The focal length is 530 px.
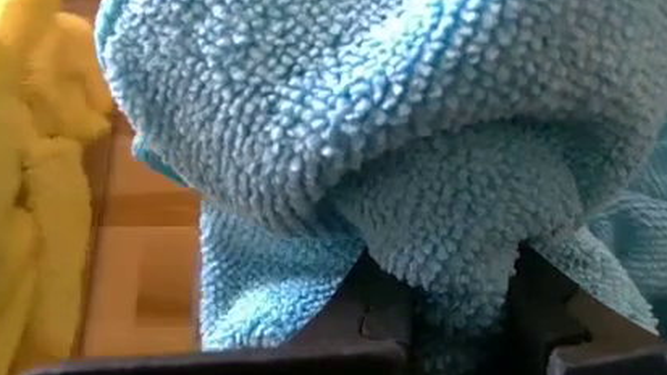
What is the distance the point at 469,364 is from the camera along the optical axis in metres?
0.076

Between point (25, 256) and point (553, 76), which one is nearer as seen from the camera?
point (553, 76)

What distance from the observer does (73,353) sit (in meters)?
0.245

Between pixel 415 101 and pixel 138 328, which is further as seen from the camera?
pixel 138 328

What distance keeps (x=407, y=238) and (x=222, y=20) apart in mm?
41

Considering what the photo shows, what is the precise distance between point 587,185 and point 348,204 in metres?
0.039

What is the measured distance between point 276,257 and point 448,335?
0.035 m

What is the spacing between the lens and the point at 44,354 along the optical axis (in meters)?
0.227

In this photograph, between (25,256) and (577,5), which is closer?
(577,5)

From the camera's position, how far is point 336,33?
7.5cm

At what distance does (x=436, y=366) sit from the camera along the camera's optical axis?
2.98 inches

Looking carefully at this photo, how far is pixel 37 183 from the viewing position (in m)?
0.222

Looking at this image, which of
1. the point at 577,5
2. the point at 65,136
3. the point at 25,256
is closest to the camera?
the point at 577,5

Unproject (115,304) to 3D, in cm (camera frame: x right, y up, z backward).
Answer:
(-9.4, -5.1, -24.9)

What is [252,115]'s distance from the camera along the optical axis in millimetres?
74

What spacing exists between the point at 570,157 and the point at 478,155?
18 mm

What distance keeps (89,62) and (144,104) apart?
0.649 ft

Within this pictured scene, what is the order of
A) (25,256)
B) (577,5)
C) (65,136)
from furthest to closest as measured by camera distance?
(65,136), (25,256), (577,5)

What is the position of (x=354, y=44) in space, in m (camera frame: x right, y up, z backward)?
(0.003, 0.020, -0.073)

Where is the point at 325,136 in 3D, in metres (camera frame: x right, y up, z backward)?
(-0.001, 0.007, -0.070)

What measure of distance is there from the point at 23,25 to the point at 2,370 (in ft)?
0.415

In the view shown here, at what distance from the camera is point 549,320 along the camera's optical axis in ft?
0.208

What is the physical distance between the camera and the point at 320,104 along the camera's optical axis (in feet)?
0.233
